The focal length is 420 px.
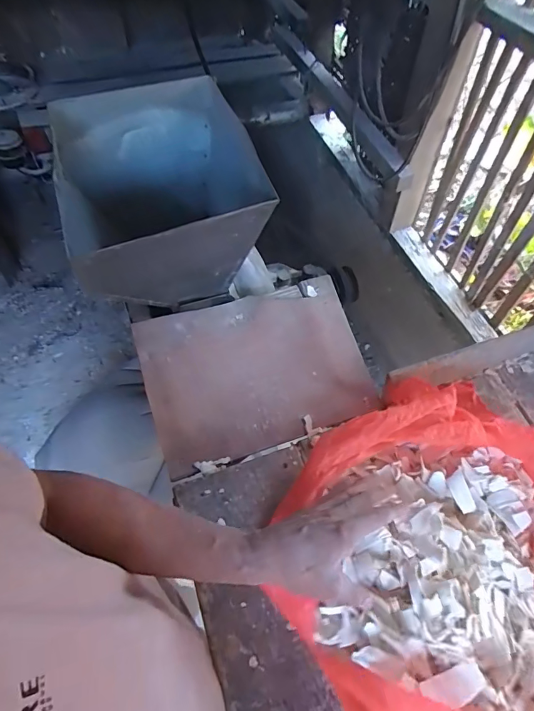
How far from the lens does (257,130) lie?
1.420 meters

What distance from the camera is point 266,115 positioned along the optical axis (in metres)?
1.371

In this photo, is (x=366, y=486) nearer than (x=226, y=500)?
Yes

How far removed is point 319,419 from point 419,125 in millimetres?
784

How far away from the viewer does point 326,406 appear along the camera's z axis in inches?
23.38

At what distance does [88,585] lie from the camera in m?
0.296

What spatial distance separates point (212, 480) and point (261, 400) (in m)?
0.126

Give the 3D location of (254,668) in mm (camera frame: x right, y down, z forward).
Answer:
(-13, 326, 446)

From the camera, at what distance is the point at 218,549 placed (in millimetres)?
382

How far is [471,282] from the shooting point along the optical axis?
1.185 m

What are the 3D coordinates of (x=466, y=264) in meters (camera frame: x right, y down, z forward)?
(0.581, -0.265, 1.193)

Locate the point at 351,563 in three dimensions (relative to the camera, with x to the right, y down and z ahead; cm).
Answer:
(9.4, 22.8, 46.3)

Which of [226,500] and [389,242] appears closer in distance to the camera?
[226,500]

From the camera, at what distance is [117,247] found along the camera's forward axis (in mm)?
404

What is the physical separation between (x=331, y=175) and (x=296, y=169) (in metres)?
0.154

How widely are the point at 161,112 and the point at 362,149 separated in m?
0.967

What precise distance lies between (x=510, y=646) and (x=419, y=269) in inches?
41.22

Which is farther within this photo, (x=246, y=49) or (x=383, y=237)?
(x=246, y=49)

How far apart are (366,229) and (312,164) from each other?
1.352 ft

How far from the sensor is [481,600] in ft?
1.344

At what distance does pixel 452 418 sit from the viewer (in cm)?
50.5

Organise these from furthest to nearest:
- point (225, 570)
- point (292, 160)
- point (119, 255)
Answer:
1. point (292, 160)
2. point (119, 255)
3. point (225, 570)

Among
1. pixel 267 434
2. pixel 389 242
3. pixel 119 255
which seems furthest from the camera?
pixel 389 242
